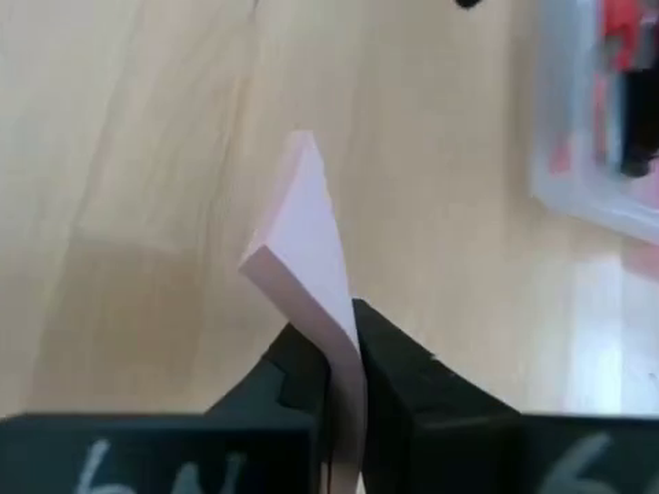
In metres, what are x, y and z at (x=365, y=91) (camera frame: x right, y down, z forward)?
(0.016, -0.071, 0.206)

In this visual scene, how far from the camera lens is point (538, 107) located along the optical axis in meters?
0.261

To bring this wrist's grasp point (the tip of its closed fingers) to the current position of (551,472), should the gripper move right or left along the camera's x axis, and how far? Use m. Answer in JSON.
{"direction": "right", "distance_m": 0.017}

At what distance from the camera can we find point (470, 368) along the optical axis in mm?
219

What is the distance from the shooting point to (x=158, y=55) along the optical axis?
158 mm

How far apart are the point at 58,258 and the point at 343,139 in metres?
0.122

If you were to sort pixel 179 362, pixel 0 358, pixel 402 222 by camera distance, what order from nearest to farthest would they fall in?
pixel 0 358 → pixel 179 362 → pixel 402 222

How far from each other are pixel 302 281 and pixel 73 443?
1.92 inches

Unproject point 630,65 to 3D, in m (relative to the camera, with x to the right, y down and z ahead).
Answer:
(0.157, -0.095, 0.246)

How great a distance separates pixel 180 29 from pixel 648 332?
1.059 feet

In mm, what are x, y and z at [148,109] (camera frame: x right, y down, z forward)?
(-65, -50, 154)

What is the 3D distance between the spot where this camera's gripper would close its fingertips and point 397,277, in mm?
98

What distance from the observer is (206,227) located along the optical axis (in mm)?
161

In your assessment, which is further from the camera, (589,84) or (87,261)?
(589,84)

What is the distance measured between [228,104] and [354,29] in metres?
0.077

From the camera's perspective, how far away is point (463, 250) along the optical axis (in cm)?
22.6

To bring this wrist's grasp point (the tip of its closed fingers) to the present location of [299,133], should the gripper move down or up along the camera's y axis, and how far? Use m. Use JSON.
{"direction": "up", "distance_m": 0.066}

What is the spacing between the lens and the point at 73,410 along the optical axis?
13.2cm

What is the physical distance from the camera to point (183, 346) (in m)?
0.152

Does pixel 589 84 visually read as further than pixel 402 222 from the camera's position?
Yes

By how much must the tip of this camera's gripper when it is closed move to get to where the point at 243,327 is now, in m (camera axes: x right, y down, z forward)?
(-0.033, 0.011, 0.054)

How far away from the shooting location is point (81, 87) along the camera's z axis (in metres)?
0.144

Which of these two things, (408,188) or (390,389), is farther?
(408,188)

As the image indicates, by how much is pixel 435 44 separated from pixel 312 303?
200 mm

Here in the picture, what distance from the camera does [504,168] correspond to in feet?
0.813

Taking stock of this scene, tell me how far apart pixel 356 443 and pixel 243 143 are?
0.124 meters

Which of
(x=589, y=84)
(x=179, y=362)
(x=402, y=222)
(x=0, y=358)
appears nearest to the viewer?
(x=0, y=358)
